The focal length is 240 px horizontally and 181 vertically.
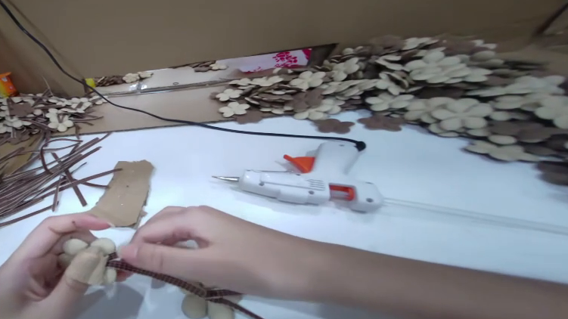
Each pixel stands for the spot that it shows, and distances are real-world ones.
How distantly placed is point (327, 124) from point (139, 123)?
0.275 meters

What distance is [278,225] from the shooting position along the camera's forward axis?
0.259 metres

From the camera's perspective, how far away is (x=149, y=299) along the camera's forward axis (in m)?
0.169

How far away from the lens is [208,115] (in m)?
0.413

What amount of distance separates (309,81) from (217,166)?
25.4 centimetres

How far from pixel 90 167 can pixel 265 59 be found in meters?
0.498

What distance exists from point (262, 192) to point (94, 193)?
0.189 meters

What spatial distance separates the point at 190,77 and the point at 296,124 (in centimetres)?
30.2

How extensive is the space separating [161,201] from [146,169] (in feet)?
0.206

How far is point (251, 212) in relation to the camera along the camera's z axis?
0.265 m

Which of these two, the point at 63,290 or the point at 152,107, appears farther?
the point at 152,107

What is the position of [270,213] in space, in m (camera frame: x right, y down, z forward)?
(-0.011, 0.069, 0.270)

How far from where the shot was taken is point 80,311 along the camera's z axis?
5.64 inches

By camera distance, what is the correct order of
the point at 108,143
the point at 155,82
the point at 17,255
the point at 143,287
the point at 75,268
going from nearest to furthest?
the point at 17,255
the point at 75,268
the point at 143,287
the point at 108,143
the point at 155,82

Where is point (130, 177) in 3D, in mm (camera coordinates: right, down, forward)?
(-166, 32, 260)

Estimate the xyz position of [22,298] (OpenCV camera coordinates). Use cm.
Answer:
(-12.7, 10.6, 8.5)

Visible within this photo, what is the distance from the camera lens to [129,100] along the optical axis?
42.6 centimetres

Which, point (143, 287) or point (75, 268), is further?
point (143, 287)

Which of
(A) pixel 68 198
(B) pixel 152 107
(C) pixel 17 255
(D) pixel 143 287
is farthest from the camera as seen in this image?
(B) pixel 152 107

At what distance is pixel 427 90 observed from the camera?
0.485 m

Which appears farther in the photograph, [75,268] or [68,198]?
[68,198]

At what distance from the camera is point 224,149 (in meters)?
0.347

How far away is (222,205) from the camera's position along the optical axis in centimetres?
26.5
